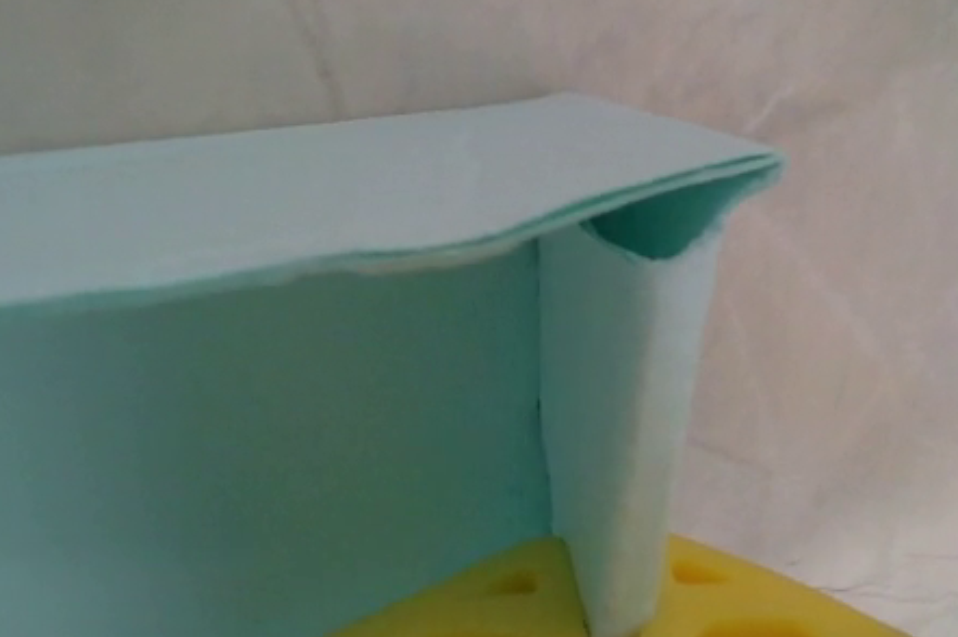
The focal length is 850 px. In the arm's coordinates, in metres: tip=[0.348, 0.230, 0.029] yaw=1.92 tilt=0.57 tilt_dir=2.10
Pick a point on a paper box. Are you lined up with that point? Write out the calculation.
Paper box: pixel (191, 432)
Where the gripper would land: (524, 492)
Error right in the picture ≈ -0.035 m
Error up in the picture ≈ 0.021 m
Picture right, in the arm's axes = (cos(yaw), sin(yaw)) = (cos(1.92), sin(1.92)) = (-0.342, 0.940)
Picture up, in the arm's axes = (-sin(yaw), cos(yaw)) = (-0.940, -0.342)
Move = error right × picture right + error up × picture up = -0.035 × (-0.342, 0.940) + 0.021 × (-0.940, -0.342) = (-0.008, -0.040) m
Target = tip + move = (0.348, 0.230) + (-0.008, -0.040) = (0.340, 0.190) m
Distance to move = √((-0.008)² + (-0.040)²) = 0.041 m
Lined up (within 0.02 m)? 0.041 ≥ 0.02, so no
